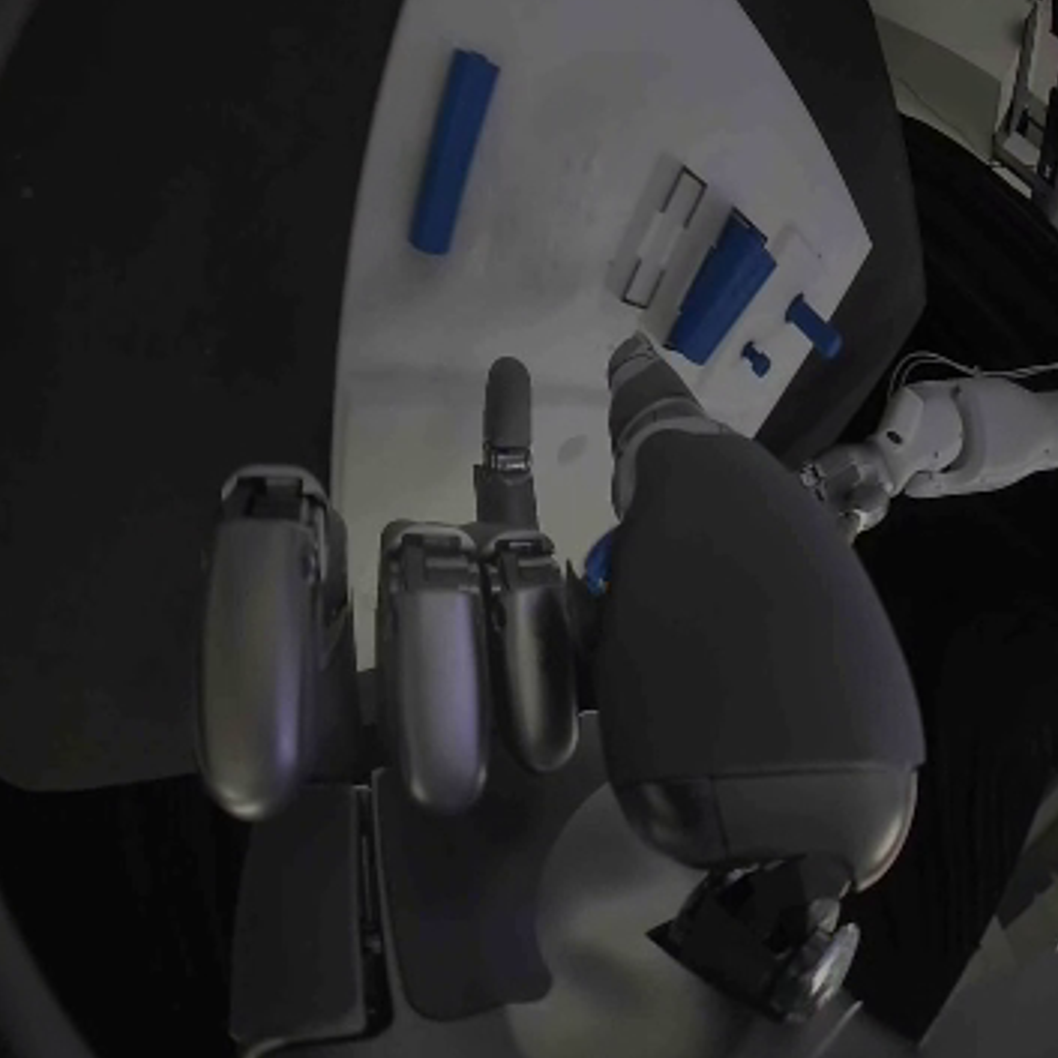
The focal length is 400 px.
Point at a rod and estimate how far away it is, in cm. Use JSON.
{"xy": [448, 148], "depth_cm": 10.0}
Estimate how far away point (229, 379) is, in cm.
11.5
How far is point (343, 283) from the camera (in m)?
0.122
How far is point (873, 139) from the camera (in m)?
0.211
